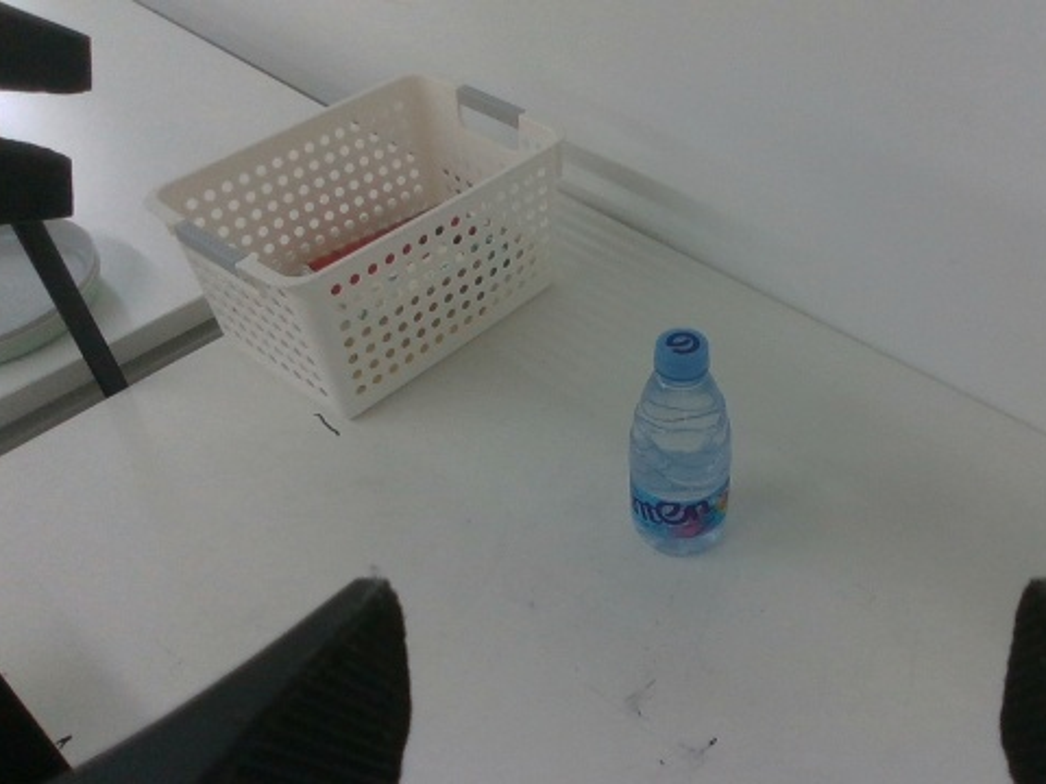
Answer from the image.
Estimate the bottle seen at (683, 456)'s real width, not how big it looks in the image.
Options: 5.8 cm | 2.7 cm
5.8 cm
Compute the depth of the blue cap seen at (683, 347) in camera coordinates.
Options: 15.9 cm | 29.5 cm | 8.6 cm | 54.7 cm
54.7 cm
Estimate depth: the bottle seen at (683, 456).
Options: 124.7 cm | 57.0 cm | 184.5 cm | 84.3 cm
57.0 cm
